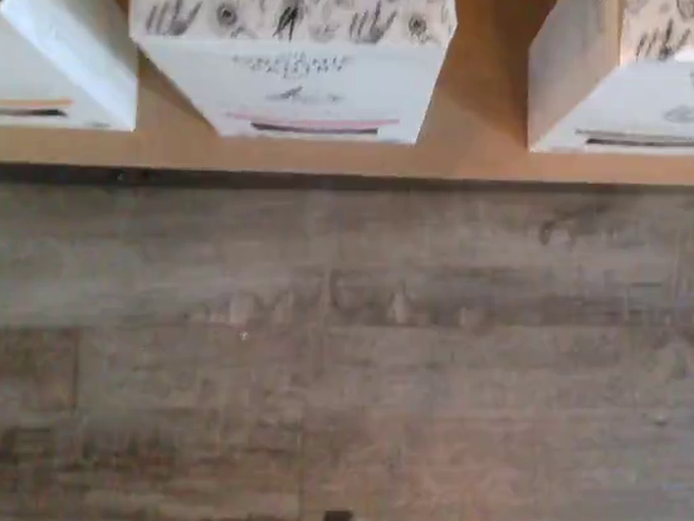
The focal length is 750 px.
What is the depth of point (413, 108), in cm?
38.4
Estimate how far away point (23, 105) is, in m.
0.403
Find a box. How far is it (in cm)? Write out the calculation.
Location: (297, 27)
Edges: (131, 30), (454, 30)
Apparent span = 454 - 131 = 323 px
Physical span: about 12.0 cm
Distance from the camera = focal length * physical span / apparent span = 750 * 12.0 / 323 = 27.9 cm
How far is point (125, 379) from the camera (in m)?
0.510
